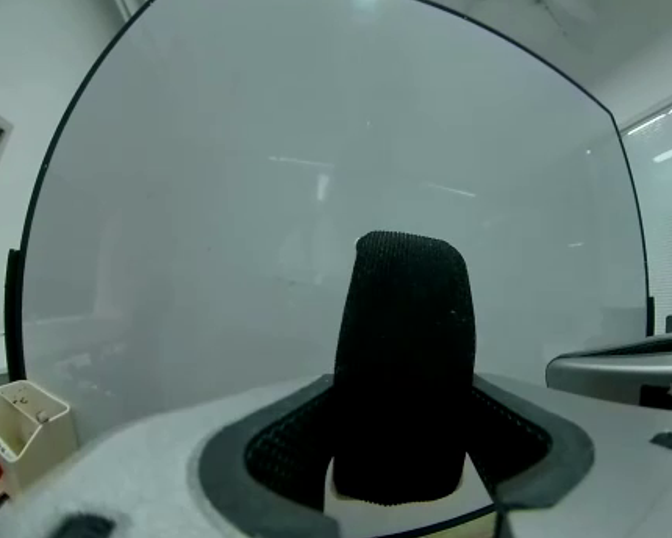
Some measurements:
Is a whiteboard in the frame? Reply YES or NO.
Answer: YES
